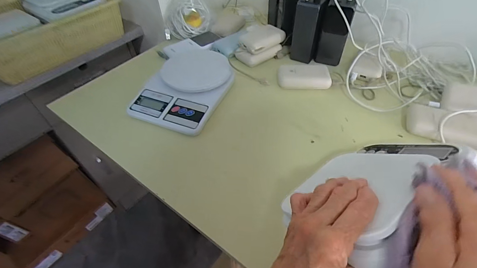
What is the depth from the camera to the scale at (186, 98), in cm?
51.1
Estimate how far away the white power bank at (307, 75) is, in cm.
51.6
